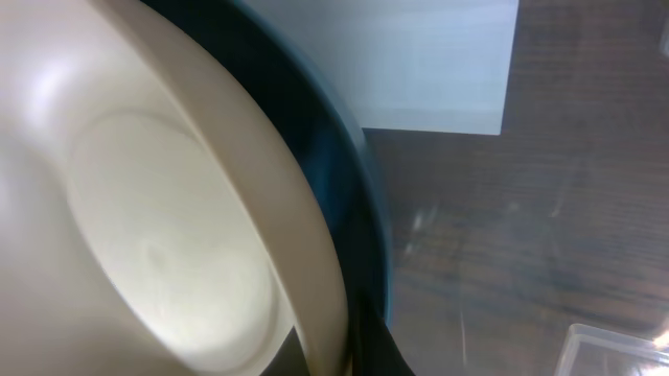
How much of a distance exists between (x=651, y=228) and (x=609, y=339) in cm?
4.9

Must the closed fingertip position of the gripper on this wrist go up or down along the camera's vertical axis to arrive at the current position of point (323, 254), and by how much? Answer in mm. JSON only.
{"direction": "up", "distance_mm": 19}

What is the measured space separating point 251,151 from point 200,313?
97mm

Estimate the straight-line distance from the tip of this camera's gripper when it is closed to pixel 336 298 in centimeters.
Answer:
1.9

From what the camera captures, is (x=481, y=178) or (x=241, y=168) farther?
(x=481, y=178)

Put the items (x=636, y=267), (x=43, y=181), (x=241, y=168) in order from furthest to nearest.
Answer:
(x=43, y=181)
(x=636, y=267)
(x=241, y=168)

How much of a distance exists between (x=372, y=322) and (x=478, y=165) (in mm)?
84

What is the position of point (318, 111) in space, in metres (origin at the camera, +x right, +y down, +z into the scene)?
(-0.006, -0.033, 0.149)

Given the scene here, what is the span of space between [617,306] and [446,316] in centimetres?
6.5

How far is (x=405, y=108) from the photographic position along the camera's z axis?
0.441 feet

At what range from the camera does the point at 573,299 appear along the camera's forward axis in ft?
0.435

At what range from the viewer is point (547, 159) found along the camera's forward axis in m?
0.120

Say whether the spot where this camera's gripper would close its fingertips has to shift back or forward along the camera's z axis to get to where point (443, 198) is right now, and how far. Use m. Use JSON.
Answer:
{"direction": "forward", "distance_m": 0.046}

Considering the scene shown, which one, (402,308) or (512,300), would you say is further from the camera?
(402,308)

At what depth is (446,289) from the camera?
0.509 ft

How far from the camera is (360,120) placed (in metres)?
0.144

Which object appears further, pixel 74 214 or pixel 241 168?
pixel 74 214

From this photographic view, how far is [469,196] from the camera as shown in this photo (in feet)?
0.447

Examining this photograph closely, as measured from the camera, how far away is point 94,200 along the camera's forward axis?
0.460ft

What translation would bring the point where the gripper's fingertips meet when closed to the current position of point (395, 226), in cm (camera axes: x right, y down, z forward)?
(2.9, -1.7, 6.0)

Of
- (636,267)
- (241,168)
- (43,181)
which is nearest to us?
(241,168)

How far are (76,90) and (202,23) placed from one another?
0.059m

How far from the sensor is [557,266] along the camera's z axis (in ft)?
0.430

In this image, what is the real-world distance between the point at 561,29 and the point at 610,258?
8.3 cm

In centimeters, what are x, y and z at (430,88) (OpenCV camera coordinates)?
(3.7, -3.7, 12.8)

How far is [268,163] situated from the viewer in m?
0.074

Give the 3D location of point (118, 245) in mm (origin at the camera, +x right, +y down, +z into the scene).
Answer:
(-91, 25, 144)
